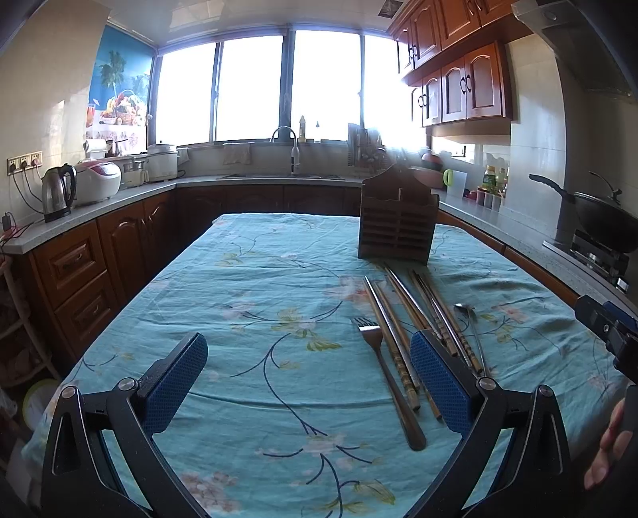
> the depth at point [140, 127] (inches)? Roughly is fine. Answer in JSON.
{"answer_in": 58}
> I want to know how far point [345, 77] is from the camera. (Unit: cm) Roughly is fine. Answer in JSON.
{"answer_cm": 162}
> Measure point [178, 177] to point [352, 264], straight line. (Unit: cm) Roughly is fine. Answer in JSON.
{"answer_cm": 173}
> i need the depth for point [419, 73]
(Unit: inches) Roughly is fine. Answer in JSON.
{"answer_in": 49}
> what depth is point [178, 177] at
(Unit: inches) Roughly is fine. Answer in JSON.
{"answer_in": 64}
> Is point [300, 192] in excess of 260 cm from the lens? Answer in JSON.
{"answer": false}
